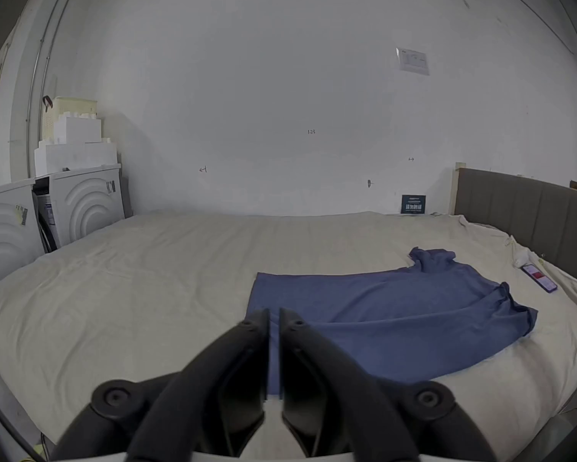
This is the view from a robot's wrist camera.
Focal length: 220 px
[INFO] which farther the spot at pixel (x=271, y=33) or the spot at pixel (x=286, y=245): the spot at pixel (x=271, y=33)
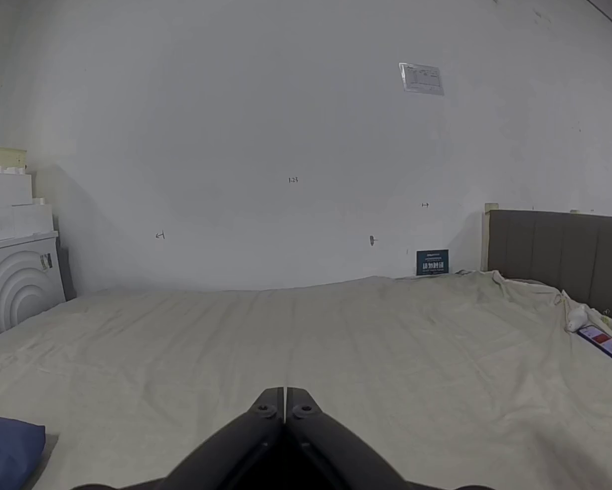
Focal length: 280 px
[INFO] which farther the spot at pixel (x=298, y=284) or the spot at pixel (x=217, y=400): the spot at pixel (x=298, y=284)
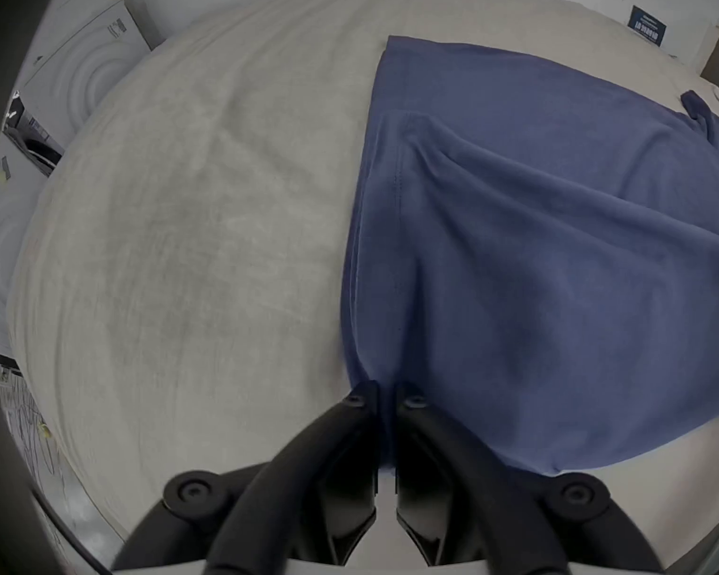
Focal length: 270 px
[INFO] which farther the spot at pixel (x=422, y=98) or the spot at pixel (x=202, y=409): the spot at pixel (x=422, y=98)
